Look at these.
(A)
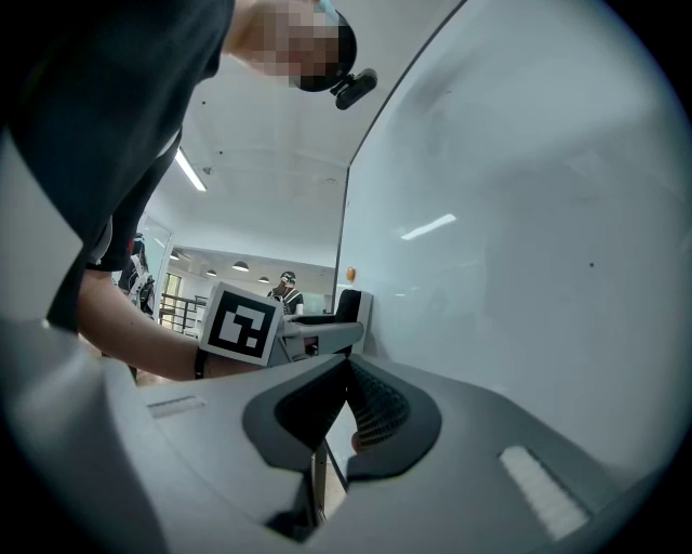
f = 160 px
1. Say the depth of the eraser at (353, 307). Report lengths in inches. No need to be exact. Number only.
10
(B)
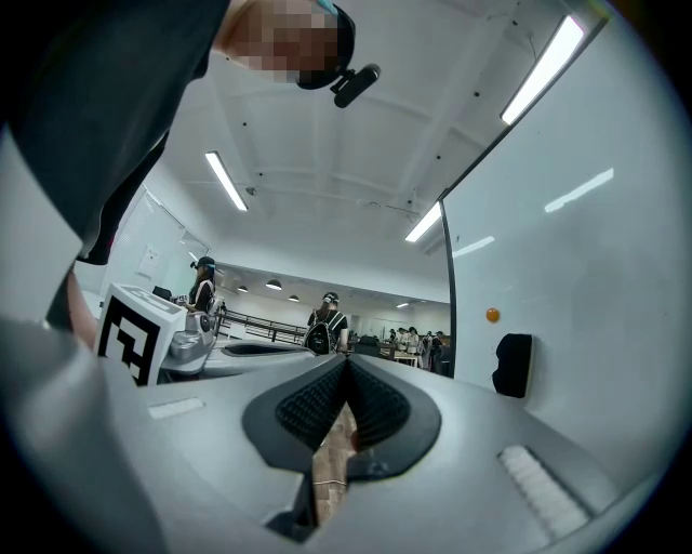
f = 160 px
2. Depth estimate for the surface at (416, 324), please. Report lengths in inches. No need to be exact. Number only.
193
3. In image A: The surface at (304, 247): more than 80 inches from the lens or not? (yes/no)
Yes
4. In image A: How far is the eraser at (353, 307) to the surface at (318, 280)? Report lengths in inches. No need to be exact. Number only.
207
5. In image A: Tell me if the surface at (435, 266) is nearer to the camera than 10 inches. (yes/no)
Yes
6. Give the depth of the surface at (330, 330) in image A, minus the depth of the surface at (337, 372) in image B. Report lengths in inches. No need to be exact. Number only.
4
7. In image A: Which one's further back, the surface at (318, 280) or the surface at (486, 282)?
surface at (318, 280)
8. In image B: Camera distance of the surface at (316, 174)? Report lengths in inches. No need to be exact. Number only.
106
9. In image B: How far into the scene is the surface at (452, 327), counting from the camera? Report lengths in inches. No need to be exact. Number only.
15
